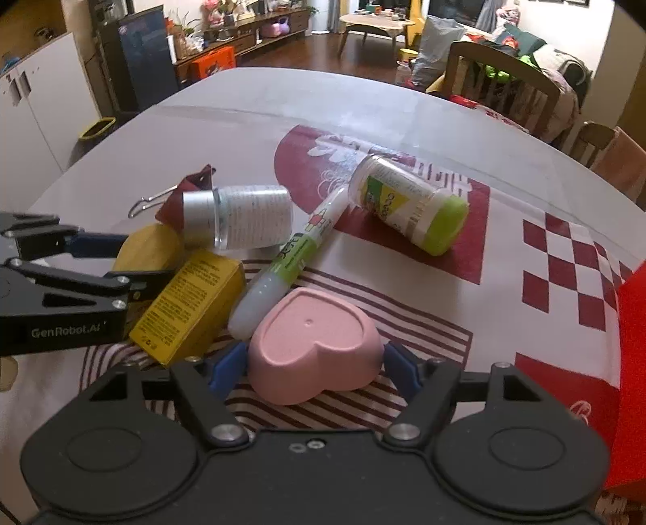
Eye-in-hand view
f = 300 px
Which side edge of the image is the yellow box seen at <182, 321> not close to, left or right?
=> right
If the silver lid must end up exactly halfway across the photo, which way does it travel, left or right?
=> right
Would lifting the silver lid straight up in the picture leave it on the right side of the image?
=> no
